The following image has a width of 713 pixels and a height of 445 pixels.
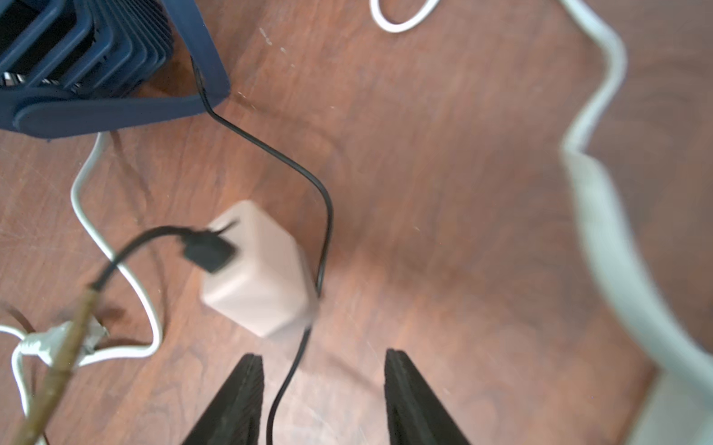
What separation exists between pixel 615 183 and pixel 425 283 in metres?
0.09

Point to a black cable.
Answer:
(329, 206)

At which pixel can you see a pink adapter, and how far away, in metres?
(257, 270), 0.104 metres

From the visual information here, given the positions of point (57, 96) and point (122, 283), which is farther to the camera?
point (122, 283)

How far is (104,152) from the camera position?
0.18 m

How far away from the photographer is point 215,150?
0.17 m

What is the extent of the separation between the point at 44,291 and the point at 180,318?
0.10 meters

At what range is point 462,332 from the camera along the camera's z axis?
150 mm

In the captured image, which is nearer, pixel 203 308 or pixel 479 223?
pixel 479 223

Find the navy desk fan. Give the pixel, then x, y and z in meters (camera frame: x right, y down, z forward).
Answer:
(25,27), at (-0.123, -0.067, 0.098)

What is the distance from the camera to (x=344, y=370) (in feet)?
0.52

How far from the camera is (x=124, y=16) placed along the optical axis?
12.5cm

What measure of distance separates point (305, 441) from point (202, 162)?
0.15 m

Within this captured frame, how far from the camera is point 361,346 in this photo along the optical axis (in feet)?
0.52

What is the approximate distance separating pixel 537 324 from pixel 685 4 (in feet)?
0.47

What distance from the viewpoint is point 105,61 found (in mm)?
123

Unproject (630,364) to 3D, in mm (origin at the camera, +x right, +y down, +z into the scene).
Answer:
(113, 55, 141)

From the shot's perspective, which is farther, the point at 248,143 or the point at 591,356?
the point at 248,143

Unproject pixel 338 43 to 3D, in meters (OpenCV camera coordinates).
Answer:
(-0.010, -0.091, 0.160)

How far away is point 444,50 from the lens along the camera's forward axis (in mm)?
153
